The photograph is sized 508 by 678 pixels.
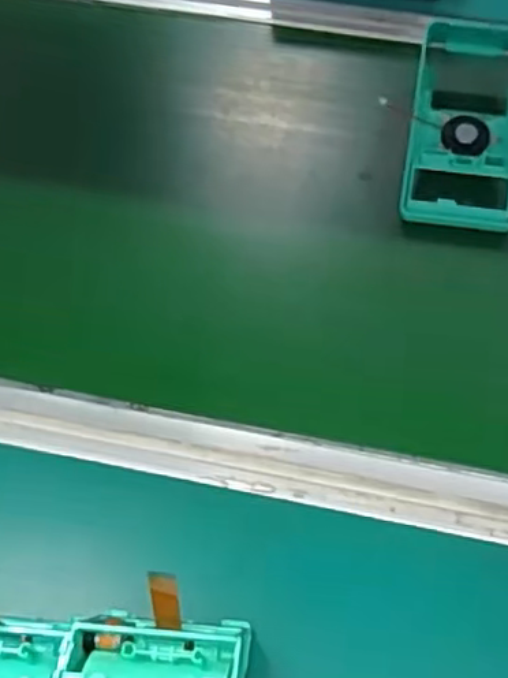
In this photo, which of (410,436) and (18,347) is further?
(410,436)

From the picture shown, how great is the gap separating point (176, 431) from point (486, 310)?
521 millimetres

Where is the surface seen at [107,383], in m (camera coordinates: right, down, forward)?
(-0.150, 0.048, 0.843)

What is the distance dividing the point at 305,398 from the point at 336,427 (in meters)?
0.051

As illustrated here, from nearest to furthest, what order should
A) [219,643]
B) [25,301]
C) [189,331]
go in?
1. [219,643]
2. [25,301]
3. [189,331]

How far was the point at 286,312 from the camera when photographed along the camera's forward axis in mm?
892

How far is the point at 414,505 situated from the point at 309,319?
497 millimetres

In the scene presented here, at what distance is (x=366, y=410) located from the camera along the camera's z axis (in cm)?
91.3

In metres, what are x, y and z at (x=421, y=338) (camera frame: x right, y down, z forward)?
(0.192, 0.001, 0.896)

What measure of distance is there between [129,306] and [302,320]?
7.52 inches

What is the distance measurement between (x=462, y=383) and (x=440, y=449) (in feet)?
0.264

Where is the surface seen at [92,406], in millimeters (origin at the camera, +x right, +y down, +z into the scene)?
(-92, 40, 469)

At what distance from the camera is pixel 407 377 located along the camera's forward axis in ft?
2.971

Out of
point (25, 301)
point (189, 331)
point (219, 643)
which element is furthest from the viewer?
point (189, 331)

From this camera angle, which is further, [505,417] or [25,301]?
[505,417]

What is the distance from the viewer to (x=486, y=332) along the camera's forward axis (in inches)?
34.39

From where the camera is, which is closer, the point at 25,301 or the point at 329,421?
the point at 25,301

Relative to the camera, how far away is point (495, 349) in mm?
873

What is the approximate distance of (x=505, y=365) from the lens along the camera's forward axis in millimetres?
871

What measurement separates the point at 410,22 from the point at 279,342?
359 mm

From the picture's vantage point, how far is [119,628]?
1.167ft

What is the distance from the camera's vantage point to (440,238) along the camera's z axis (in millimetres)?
561

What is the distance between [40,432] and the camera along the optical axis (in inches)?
18.05
